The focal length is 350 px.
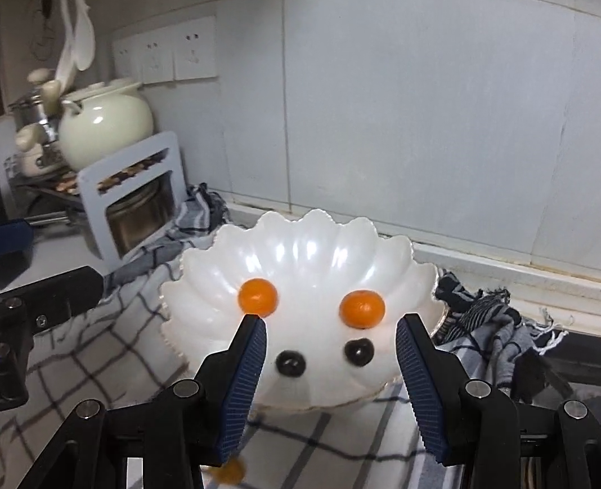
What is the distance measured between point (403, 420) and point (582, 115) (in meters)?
0.356

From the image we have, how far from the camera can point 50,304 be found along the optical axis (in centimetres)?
10.6

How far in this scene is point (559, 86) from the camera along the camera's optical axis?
0.835 feet

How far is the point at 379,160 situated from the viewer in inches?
15.83

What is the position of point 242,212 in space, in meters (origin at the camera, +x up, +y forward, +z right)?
(0.049, 0.527, -0.089)

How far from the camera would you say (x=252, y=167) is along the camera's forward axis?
49.6 cm

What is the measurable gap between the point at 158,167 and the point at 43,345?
1.004 ft

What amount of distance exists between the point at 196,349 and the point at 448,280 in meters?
0.296

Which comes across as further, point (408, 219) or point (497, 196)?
point (408, 219)

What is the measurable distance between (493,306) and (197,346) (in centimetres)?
30.5

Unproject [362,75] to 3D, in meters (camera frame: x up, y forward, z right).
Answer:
(0.191, 0.355, 0.068)

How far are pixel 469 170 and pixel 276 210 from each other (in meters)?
0.281

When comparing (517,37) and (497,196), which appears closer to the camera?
(517,37)

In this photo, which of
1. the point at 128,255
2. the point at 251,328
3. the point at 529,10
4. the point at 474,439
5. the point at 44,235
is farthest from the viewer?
the point at 44,235

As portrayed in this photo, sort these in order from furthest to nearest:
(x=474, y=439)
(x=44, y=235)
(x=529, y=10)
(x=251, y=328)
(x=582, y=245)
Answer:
(x=44, y=235) → (x=582, y=245) → (x=529, y=10) → (x=251, y=328) → (x=474, y=439)

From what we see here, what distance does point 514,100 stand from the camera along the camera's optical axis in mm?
289

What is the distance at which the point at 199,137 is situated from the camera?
0.513 m

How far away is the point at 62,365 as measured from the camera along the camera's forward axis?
321 millimetres

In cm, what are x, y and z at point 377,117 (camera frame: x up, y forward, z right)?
(14.6, 37.4, 8.8)

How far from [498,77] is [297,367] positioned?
1.153 feet

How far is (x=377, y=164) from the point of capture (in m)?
0.407

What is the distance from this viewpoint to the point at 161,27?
43.2 cm

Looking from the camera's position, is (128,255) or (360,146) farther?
(128,255)
